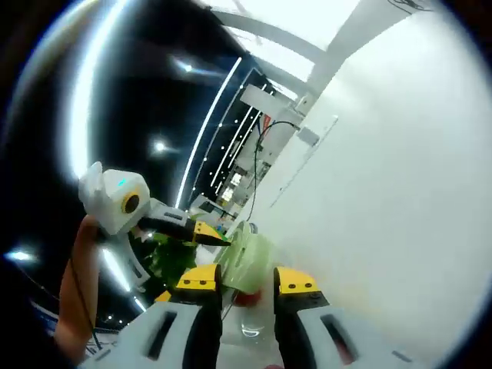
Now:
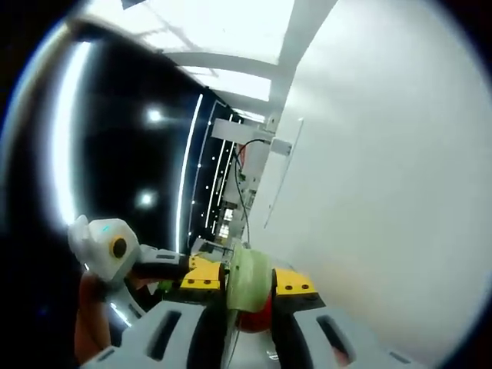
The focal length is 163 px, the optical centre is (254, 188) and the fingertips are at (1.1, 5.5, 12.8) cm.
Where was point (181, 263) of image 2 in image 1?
[187, 226]
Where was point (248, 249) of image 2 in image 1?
[255, 234]
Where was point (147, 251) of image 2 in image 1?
[156, 207]
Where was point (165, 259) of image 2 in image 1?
[173, 218]
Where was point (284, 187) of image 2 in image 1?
[300, 176]
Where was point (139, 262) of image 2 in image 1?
[146, 217]
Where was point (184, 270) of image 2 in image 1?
[188, 234]
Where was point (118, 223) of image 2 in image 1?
[137, 179]
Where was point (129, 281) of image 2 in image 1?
[132, 234]
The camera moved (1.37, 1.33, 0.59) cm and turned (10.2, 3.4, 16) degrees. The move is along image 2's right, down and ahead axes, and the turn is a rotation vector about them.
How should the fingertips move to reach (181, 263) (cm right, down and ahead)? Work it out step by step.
Match in image 1: (187, 226)
Lens distortion: too large to triangulate
Depth by eye ~ 17.5 cm
Right of the camera ~ -9.3 cm
Down from the camera ~ 9.4 cm
Offset = (right, down, depth) - fingertips = (-9.3, 9.4, 17.5) - (1.1, 5.5, 12.8) = (-10.4, 3.9, 4.7) cm
Between the fingers? no
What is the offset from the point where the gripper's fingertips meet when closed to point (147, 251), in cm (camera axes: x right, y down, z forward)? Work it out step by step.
Match in image 1: (156, 207)
Lens distortion: too large to triangulate
Depth by eye ~ 17.6 cm
Right of the camera ~ -14.8 cm
Down from the camera ~ 8.7 cm
Offset = (right, down, depth) - fingertips = (-14.8, 8.7, 17.6) - (1.1, 5.5, 12.8) = (-15.9, 3.2, 4.8) cm
Between the fingers? no
